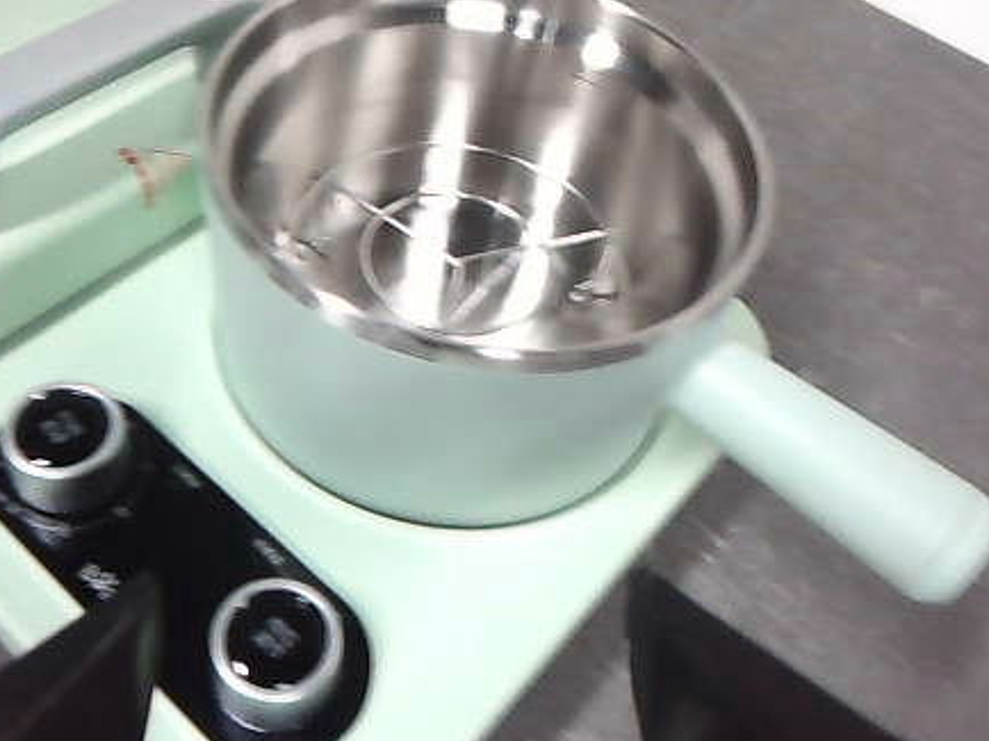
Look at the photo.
How much should the hand move in the plane perpendicular to the gripper's axis to point right at the steamer at (393, 616) in meters? Reply in plain English. -> Just 0.000 m to the left and 0.097 m down.
What's the distance from my viewpoint to the steamer at (393, 616) in meters? Reply in plain English. -> Roughly 0.285 m from the viewpoint.
